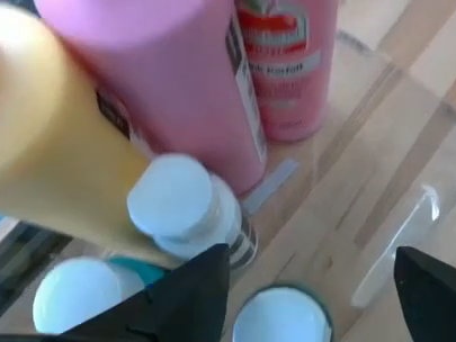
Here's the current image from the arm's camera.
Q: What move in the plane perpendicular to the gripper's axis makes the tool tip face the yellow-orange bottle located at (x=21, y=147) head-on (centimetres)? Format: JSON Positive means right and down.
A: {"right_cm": -7.0, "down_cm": -3.9}
